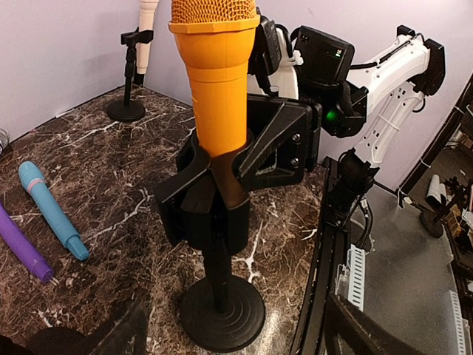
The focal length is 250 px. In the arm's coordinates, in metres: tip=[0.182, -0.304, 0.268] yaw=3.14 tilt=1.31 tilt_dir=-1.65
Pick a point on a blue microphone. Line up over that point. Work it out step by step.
Blue microphone: at (50, 209)
Spot straight below the gripper: below the image
Offset right in the image ≈ -0.239 m
Offset up in the image ≈ 0.191 m
Image right, in the arm's axes = (cos(yaw), sin(yaw)) = (cos(3.14), sin(3.14)) = (-1.000, 0.002)
Image up, in the arm's axes = (-sin(yaw), cos(yaw)) = (-0.002, -1.000)
Move = offset right * image right + offset up * image up = -0.239 * (-1.000, 0.002) + 0.191 * (-0.002, -1.000) = (0.239, -0.191) m
New position = tip + move = (0.182, -0.304) + (0.239, -0.191) = (0.421, -0.495) m
Distance to move = sqrt(0.239^2 + (-0.191)^2) = 0.306 m
Already lined up (within 0.02 m)? 0.306 >= 0.02, so no
